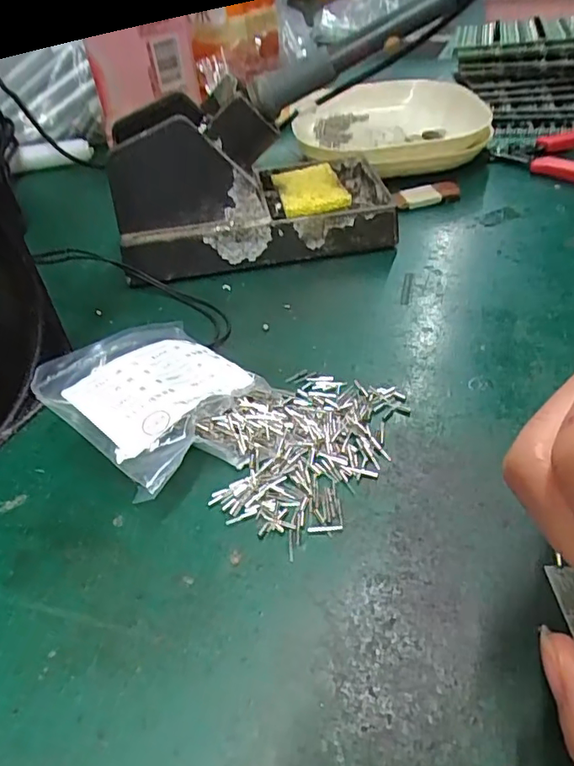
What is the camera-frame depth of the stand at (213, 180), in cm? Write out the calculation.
Edges: (118, 233), (390, 194)
Physical size across the view: about 16.1 cm
Size in pixels = sqrt((390 - 118)^2 + (233 - 194)^2) = 275 px
Focal length: about 550 px
Depth = focal length * physical size / size in pixels = 550 * 16.1 / 275 = 32.2 cm
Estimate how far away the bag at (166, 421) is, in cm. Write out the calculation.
Edges: (113, 335), (241, 468)
Physical size across the view: about 7.7 cm
Size in pixels = sqrt((241 - 113)^2 + (468 - 335)^2) = 185 px
Depth = focal length * physical size / size in pixels = 550 * 7.7 / 185 = 22.9 cm
